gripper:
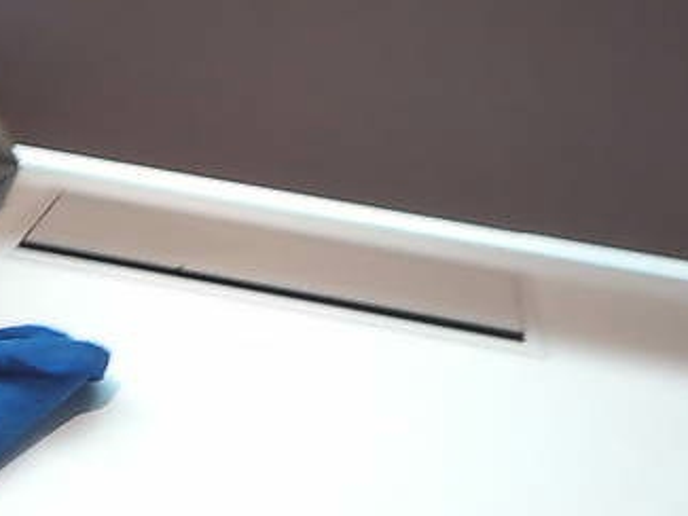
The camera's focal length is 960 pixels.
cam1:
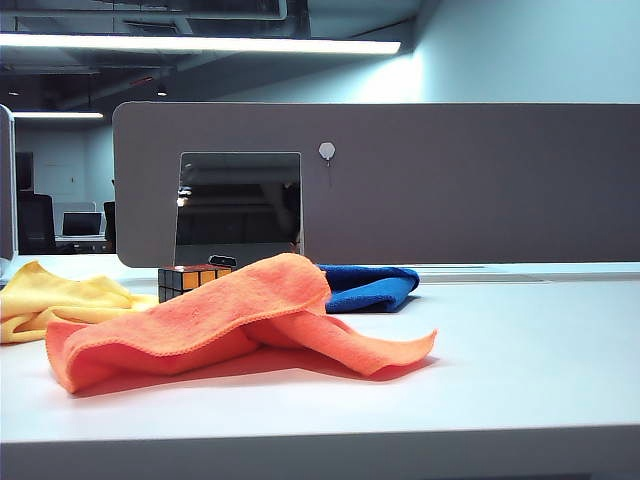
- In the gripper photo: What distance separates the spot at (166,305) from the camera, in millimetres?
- 660 mm
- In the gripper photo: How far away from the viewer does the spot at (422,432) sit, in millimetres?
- 588 mm
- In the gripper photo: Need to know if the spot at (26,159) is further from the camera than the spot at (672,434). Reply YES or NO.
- YES
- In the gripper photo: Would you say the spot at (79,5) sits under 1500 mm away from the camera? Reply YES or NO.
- YES
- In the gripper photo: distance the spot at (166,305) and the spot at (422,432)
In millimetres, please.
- 197 mm
